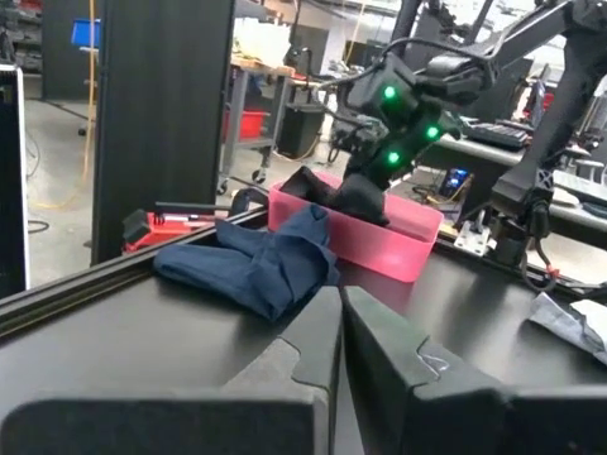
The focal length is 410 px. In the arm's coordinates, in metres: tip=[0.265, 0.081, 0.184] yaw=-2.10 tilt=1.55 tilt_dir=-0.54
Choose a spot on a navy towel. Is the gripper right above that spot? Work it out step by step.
Navy towel: at (268, 269)
Spot straight below the gripper: below the picture
Offset right in the picture ≈ -0.016 m
Offset up in the picture ≈ 0.293 m
Picture right, in the arm's axes = (cos(yaw), sin(yaw)) = (cos(-2.10), sin(-2.10)) = (-0.505, -0.863)
Picture up, in the arm's axes = (-sin(yaw), cos(yaw)) = (0.863, -0.505)
Move = offset right × picture right + offset up × picture up = -0.016 × (-0.505, -0.863) + 0.293 × (0.863, -0.505) = (0.261, -0.134) m
Goal = tip + move = (0.265, 0.081) + (0.261, -0.134) = (0.526, -0.053) m
Distance to move = √(0.261² + (-0.134)²) = 0.293 m
Lined up (within 0.02 m)? 0.293 ≥ 0.02, so no
